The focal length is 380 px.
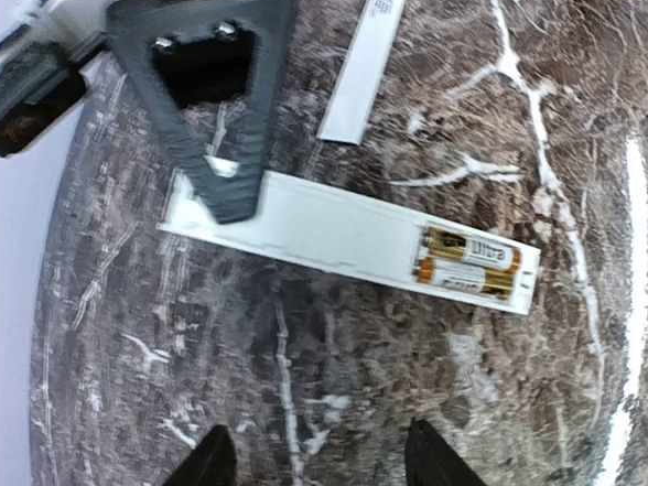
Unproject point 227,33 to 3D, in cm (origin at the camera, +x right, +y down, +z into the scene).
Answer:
(-3.1, -6.8, 10.8)

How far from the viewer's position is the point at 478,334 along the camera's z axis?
168mm

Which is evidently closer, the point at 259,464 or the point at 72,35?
the point at 72,35

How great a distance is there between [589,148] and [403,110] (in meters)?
0.108

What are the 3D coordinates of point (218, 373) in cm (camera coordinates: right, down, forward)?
(-7.2, 8.9, 24.2)

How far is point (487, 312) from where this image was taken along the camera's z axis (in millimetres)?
168

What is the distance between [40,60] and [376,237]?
0.480 ft

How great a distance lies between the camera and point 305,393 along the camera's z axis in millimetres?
207

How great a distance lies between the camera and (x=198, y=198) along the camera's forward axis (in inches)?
4.74

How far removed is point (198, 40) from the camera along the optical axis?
10.6 centimetres

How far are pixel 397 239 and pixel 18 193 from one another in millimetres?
585

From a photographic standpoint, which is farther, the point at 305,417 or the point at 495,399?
the point at 305,417

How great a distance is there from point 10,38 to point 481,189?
22.5 centimetres

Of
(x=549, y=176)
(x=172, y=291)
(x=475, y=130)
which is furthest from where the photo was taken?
(x=172, y=291)

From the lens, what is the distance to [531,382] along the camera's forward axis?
0.492 ft

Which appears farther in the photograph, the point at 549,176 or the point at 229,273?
the point at 229,273

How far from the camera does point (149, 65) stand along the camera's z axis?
3.97 inches

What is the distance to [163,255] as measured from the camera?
296 mm

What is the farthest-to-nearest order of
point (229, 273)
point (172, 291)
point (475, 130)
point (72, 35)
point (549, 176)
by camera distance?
1. point (172, 291)
2. point (229, 273)
3. point (475, 130)
4. point (549, 176)
5. point (72, 35)

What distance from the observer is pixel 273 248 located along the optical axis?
128 mm

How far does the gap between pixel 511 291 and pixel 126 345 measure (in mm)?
311

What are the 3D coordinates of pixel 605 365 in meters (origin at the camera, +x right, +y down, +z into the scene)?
(0.129, 0.056, 0.134)

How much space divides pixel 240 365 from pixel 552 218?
20.2cm
